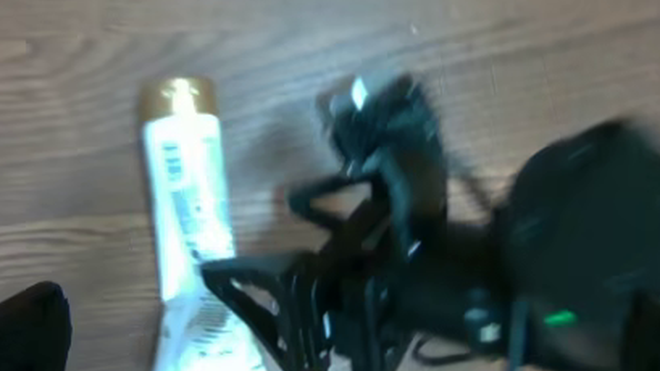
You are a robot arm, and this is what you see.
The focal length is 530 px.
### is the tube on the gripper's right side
no

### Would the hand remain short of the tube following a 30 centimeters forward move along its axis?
no

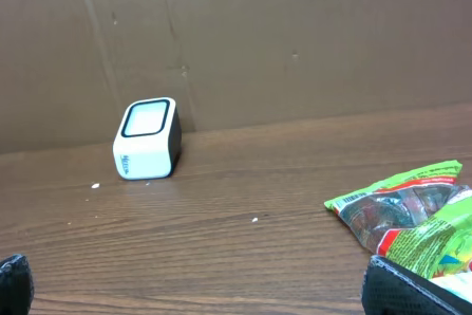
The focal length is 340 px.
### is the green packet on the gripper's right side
yes

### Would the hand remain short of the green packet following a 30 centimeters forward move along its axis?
no

